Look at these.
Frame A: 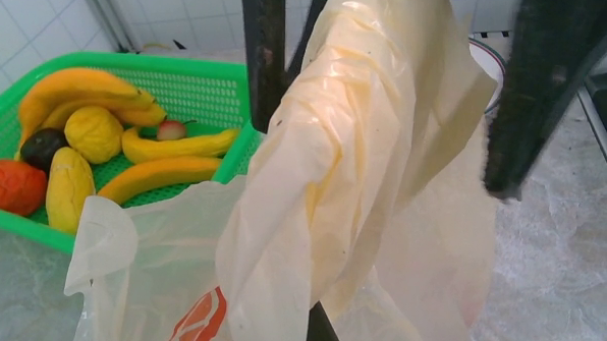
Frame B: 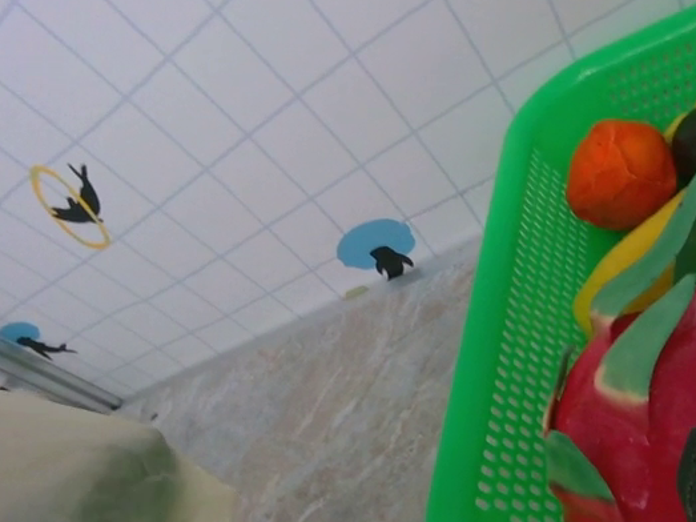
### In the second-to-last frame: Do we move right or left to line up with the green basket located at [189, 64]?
Left, no doubt.

